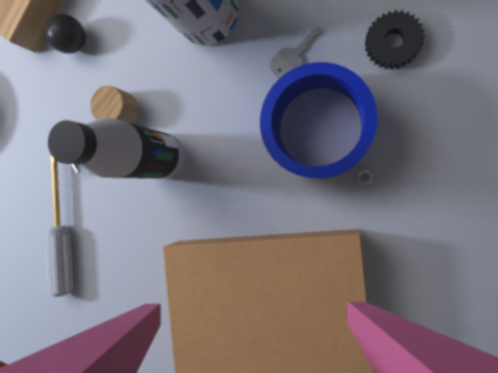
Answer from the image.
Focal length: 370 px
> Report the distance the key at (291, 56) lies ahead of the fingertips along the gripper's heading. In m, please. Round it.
0.19 m along the approach axis.
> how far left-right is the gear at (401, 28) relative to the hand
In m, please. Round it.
About 0.13 m to the right.
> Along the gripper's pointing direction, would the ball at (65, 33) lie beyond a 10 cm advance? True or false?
true
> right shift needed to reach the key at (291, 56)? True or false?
true
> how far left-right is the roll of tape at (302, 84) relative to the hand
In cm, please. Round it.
It's 4 cm to the right.
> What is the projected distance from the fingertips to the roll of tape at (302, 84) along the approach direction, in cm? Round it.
Approx. 17 cm.
